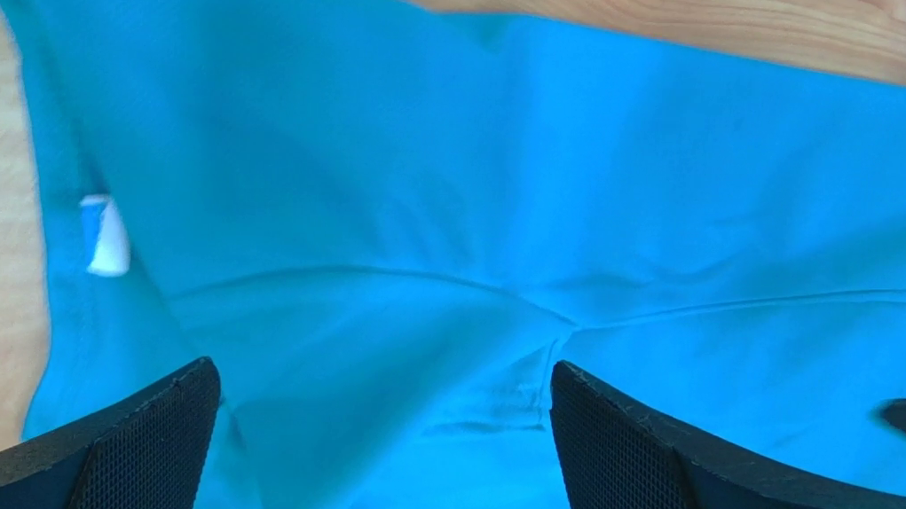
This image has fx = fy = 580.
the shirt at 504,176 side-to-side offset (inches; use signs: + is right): 1.9
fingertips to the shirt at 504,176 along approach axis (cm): 10.5
